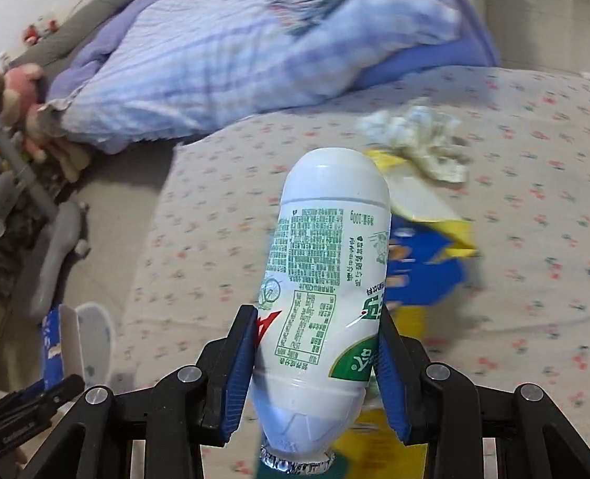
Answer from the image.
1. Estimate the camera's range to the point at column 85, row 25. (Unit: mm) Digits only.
1213
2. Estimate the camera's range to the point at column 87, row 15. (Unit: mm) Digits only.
1206
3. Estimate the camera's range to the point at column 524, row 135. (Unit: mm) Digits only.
263
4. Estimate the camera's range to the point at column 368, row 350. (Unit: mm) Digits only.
97
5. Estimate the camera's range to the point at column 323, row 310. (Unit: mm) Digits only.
101
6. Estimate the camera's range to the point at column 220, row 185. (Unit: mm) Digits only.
405
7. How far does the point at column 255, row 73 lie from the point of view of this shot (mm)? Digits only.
427
